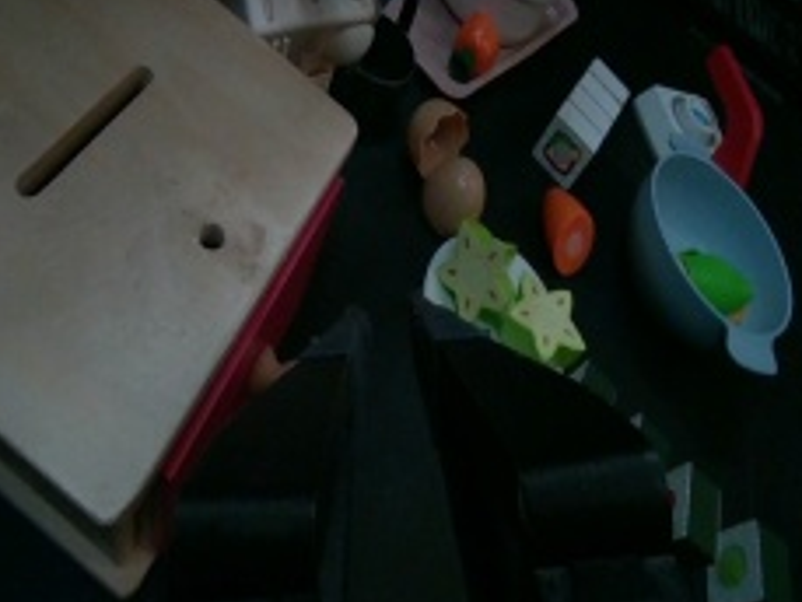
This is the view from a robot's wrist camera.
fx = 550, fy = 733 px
Question: Before I do anything, I need to know how wide the egg seen at <453, 194> is. (in centimeters) Number only.
Answer: 5.0

Question: How much distance separates the camera from the egg seen at <453, 194>? (in centimeters) Number only.
Answer: 45.8

